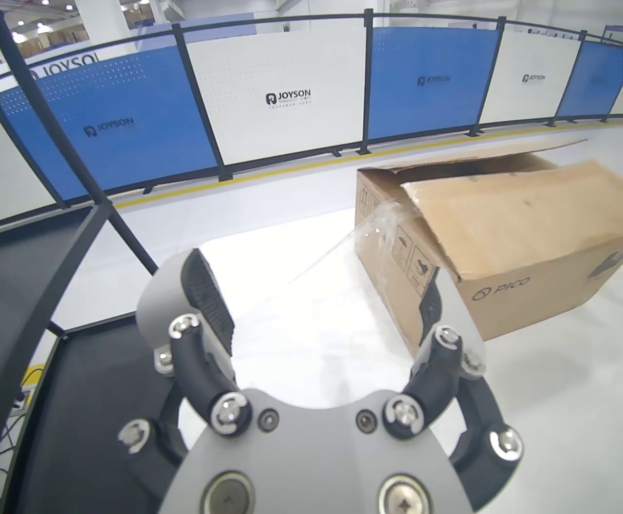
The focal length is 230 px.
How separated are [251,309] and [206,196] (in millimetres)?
2034

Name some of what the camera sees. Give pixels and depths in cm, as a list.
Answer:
- brown cardboard box (510, 229): 21.4 cm

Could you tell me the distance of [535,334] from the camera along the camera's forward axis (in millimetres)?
310

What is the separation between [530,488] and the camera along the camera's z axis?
0.194m

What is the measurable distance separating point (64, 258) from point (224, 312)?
0.409 meters

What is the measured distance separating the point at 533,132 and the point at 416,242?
388.5cm

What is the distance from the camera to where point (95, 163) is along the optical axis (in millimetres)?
1927

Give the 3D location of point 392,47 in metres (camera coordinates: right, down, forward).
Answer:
(0.659, -1.868, 1.967)

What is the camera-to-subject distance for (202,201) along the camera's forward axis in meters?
2.025

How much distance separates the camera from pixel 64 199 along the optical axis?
1.950 metres

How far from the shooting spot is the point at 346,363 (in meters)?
0.304

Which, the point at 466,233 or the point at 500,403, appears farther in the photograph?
the point at 500,403

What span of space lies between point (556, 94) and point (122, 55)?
15.049 feet

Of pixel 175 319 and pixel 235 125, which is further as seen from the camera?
pixel 235 125

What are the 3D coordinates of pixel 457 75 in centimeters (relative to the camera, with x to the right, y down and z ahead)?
(141.9, -185.1, 222.5)

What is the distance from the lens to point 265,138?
7.259 ft

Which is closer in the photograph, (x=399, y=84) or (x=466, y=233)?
(x=466, y=233)

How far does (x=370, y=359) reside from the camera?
304 mm
